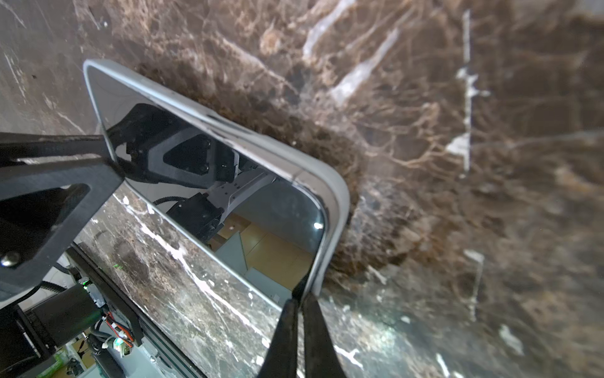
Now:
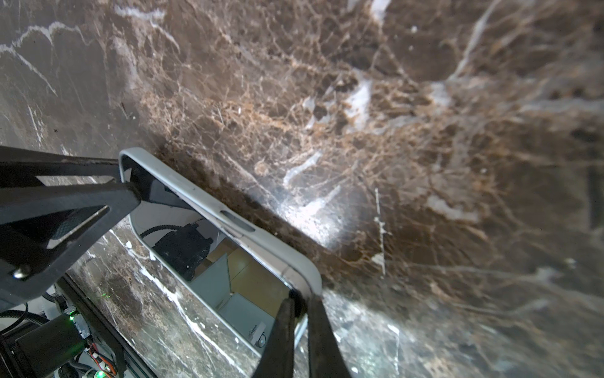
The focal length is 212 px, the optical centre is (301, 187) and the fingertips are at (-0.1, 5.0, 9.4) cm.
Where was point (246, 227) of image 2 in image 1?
[245, 131]
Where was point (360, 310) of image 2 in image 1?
[419, 235]
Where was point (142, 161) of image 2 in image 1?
[110, 69]
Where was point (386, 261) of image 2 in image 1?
[472, 146]
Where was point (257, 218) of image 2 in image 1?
[268, 126]
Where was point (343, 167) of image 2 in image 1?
out of view
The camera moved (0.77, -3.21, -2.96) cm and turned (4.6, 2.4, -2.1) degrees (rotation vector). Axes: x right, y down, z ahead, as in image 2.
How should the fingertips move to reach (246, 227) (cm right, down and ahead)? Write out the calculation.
Same point in image 1: (245, 131)
Lens distortion: small
Without the rotation = (245, 131) rotated by (-4.6, -2.4, 2.1) degrees = (238, 146)
Parallax in y = 146 − 227 = -81 px
Pixels from centre = 146 − 187 = -41 px
Depth = (focal length × move down − pixels from centre × move ahead) ÷ parallax = (212 × (-3.21) − (-41) × (-2.96)) ÷ (-81) = (-680.52 − 121.36) ÷ (-81) = -801.88 ÷ (-81) = 9.9 cm
Right of the camera ≈ -2.6 cm
Down from the camera ≈ 1.7 cm
Offset = (right, down, depth) − fingertips = (-2.6, 1.7, 9.9) − (-0.1, 5.0, 9.4) = (-2.5, -3.3, 0.5) cm
Between the fingers? no
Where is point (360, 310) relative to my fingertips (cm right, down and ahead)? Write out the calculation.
Same point in image 1: (419, 235)
Lens distortion: small, but non-square pixels can throw off triangulation
Depth ≈ 9.8 cm
Right of the camera ≈ 2.7 cm
Down from the camera ≈ 5.3 cm
Offset = (right, down, depth) − fingertips = (2.7, 5.3, 9.8) − (-0.1, 5.0, 9.4) = (2.8, 0.3, 0.4) cm
Between the fingers? maybe
